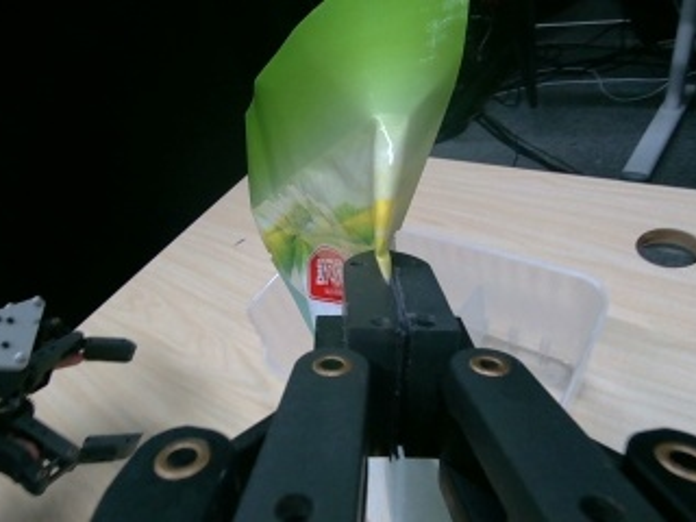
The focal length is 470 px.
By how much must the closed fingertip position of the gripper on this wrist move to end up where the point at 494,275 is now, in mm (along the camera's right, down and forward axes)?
(102, 4, 241)

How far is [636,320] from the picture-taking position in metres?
0.38

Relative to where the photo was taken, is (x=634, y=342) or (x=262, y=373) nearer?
(x=634, y=342)

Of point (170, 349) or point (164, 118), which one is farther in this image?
point (164, 118)

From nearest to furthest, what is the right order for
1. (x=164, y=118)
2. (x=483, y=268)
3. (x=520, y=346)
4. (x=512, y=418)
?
1. (x=512, y=418)
2. (x=483, y=268)
3. (x=520, y=346)
4. (x=164, y=118)

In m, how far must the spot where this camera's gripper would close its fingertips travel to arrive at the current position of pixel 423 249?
0.28

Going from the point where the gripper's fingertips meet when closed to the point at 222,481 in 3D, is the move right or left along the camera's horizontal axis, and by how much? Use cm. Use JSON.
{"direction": "left", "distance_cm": 2.2}

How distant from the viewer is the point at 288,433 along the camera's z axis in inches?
2.28

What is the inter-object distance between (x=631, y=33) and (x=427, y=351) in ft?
7.69

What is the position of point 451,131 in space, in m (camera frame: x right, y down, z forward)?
(0.390, -0.491, 1.797)

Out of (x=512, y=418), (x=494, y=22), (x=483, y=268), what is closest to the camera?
(x=512, y=418)

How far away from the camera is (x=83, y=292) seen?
40.48 inches

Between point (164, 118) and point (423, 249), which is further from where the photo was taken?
point (164, 118)

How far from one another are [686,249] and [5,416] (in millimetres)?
559

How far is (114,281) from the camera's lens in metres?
1.08

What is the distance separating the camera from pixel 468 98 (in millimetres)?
1830

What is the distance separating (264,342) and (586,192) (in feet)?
1.18

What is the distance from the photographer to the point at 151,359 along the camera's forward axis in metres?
0.50

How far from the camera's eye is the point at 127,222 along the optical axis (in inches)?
42.63

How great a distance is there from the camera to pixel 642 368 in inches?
13.64

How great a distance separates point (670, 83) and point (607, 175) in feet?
1.24

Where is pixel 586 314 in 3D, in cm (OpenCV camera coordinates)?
(16.0, 3.6, 31.9)

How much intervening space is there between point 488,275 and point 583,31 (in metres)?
2.18

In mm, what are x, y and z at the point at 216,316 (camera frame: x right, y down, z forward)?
(-145, 61, 518)

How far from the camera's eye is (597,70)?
5.938 feet

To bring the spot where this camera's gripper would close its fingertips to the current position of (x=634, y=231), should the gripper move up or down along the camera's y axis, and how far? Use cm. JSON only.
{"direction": "up", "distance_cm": 3.4}

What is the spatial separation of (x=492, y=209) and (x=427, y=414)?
464 millimetres
